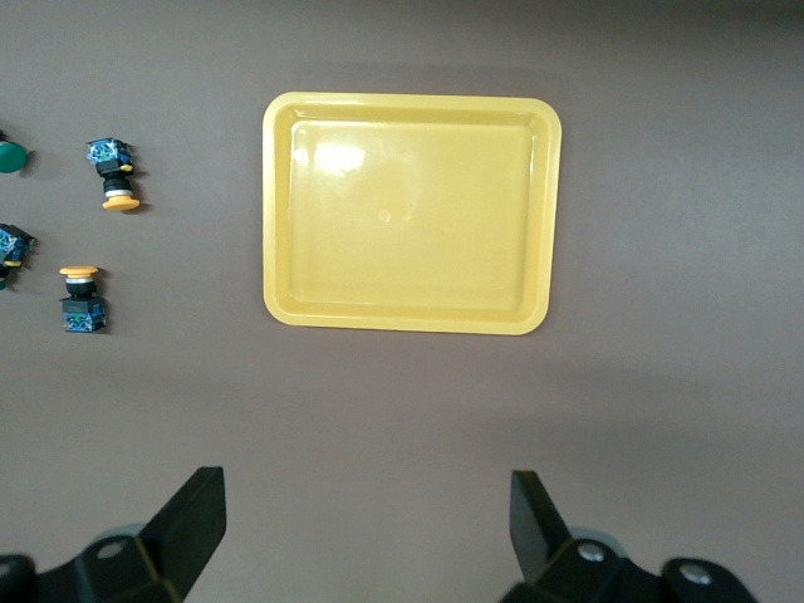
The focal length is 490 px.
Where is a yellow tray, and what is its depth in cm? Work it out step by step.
Position in the image: (412, 103)
Edges: (262, 208), (555, 217)
Apparent size = √((555 - 262)² + (217 - 208)²) = 293 px
Physical size ≈ 33.9 cm
Distance = focal length × physical size / apparent size = 490 × 33.9 / 293 = 56.7 cm
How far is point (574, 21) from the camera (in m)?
0.545
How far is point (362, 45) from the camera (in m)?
0.558
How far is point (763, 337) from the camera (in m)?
0.584
